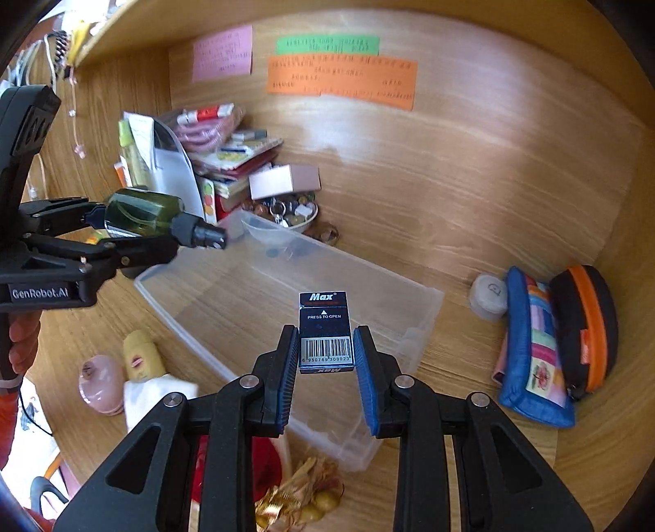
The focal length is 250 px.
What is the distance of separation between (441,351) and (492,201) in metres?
0.19

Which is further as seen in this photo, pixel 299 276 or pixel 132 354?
pixel 299 276

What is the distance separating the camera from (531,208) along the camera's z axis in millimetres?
226

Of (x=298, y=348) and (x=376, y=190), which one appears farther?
(x=376, y=190)

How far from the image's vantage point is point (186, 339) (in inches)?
6.53

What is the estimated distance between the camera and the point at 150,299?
19.0 cm

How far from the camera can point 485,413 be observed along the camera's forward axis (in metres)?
0.06

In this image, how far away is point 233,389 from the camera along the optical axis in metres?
0.07

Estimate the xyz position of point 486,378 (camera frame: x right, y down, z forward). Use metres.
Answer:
(0.183, 0.119, 0.223)

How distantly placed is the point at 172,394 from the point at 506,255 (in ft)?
1.22

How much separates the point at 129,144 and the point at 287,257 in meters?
0.32

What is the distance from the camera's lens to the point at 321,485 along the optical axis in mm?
146

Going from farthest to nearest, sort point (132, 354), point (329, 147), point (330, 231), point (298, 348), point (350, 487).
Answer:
1. point (330, 231)
2. point (329, 147)
3. point (132, 354)
4. point (350, 487)
5. point (298, 348)

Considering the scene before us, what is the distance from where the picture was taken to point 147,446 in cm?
4.4

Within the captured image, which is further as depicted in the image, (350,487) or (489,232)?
(489,232)

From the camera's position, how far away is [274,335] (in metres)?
0.26

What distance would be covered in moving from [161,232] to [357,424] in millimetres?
217

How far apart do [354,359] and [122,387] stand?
229mm

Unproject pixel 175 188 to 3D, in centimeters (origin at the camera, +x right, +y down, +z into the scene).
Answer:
(-22.7, -12.7, 32.2)

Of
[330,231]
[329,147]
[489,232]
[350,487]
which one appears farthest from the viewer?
[330,231]

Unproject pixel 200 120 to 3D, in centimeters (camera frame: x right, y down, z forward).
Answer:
(-18.1, -22.3, 29.0)

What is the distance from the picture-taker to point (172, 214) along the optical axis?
0.457ft

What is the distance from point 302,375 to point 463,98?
34.0 cm
